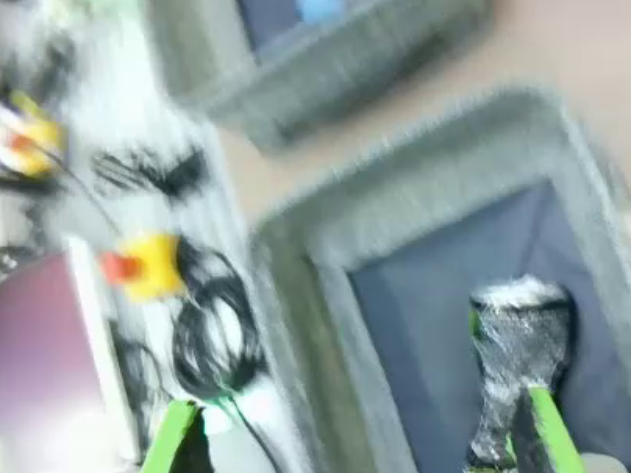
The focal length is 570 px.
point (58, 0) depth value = 81 cm
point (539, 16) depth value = 34 cm
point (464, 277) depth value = 36 cm
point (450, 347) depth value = 37 cm
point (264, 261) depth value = 37 cm
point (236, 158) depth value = 49 cm
